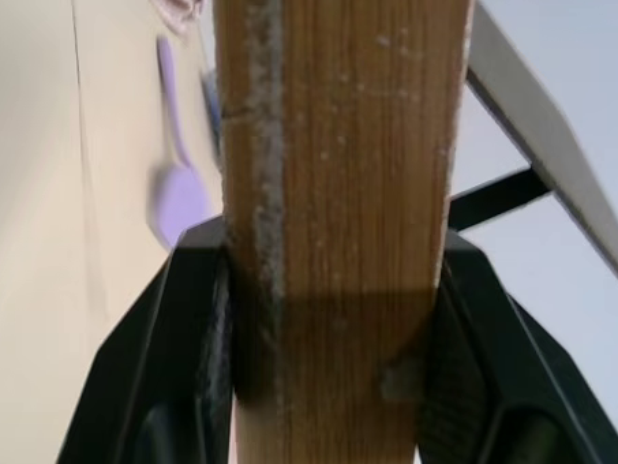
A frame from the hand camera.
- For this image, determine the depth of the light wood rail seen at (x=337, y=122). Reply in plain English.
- Depth: 6 centimeters.
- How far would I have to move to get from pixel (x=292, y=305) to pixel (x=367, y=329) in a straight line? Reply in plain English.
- approx 1 centimeter
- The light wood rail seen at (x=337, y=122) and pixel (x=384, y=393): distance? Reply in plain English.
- Best guess: 4 centimeters.
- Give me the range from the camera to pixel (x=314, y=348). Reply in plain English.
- Depth: 7 centimeters.
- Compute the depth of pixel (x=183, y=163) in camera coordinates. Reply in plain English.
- That's 49 centimeters.
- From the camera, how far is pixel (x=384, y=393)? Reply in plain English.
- It's 8 centimeters away.
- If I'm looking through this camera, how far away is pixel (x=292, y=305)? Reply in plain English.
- It's roughly 7 centimeters from the lens.
